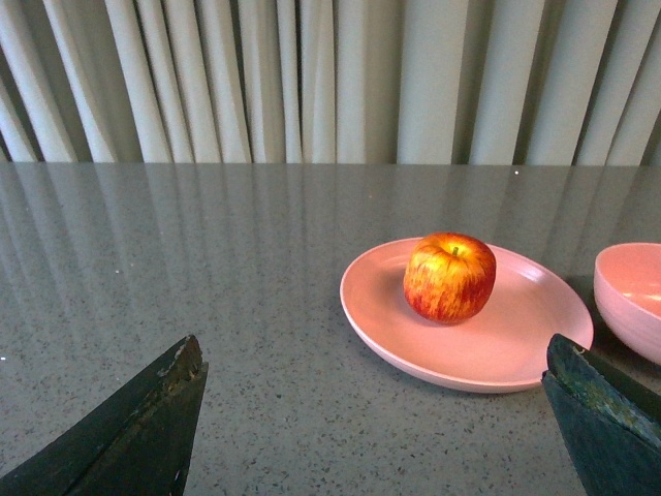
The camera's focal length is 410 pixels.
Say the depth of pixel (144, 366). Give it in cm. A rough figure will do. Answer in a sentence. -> Relative to the camera, pixel (144, 366) sits at a depth of 30 cm.
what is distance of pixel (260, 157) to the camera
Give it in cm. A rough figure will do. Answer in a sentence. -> The distance from the camera to pixel (260, 157) is 72 cm.
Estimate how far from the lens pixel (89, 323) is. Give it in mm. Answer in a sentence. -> The camera sees pixel (89, 323) at a depth of 339 mm.
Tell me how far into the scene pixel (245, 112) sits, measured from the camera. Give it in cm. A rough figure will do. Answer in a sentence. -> Seen from the camera, pixel (245, 112) lies at a depth of 69 cm.
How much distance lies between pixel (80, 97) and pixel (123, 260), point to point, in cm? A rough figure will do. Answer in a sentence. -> Measured in 3D, the distance from pixel (80, 97) to pixel (123, 260) is 39 cm.
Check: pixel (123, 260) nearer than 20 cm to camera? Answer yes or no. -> No
